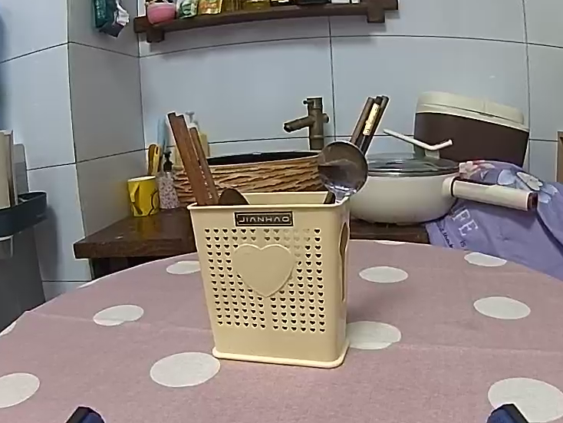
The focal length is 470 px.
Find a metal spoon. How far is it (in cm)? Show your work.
Location: (339, 166)
Edges: (334, 141), (350, 196)
Size in the image = √((350 - 334)² + (196 - 141)²) = 57 px
Real size ≈ 5.0 cm
Depth = focal length · real size / size in the image = 470 · 5.0 / 57 = 41.2 cm
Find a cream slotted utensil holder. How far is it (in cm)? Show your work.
Location: (271, 256)
Edges: (202, 281), (345, 279)
Size in the image = √((345 - 202)² + (281 - 279)²) = 143 px
Real size ≈ 13.6 cm
Depth = focal length · real size / size in the image = 470 · 13.6 / 143 = 44.7 cm
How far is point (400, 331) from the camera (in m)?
0.50
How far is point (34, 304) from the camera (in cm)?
111.2
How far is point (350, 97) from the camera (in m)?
1.30
